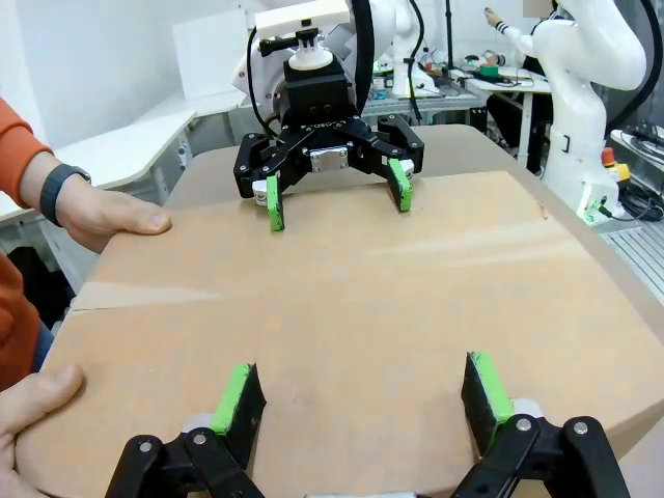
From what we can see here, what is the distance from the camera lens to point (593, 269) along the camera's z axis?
0.619 feet

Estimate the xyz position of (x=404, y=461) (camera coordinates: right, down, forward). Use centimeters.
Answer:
(2.5, 7.3, 11.7)

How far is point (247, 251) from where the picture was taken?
9.69 inches

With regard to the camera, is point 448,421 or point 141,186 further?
point 141,186

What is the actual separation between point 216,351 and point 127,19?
2.57 meters

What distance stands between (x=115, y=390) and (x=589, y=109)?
0.77m

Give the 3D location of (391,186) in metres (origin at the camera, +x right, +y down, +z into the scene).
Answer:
(0.046, -0.053, 0.286)

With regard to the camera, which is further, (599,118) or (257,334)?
(599,118)

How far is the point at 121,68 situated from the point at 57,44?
630mm

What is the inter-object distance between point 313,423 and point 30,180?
0.36 meters

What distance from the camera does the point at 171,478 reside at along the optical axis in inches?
3.37

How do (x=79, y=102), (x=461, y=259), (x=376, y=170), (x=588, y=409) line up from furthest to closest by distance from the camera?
(x=79, y=102) → (x=376, y=170) → (x=461, y=259) → (x=588, y=409)

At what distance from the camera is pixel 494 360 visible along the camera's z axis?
0.15m

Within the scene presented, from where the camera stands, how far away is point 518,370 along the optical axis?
14.1cm

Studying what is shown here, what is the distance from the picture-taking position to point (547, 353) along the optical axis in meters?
0.15

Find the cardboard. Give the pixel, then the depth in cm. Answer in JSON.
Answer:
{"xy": [363, 280], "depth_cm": 21.1}

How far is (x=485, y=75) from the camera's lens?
61.15 inches

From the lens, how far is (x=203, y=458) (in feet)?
0.28
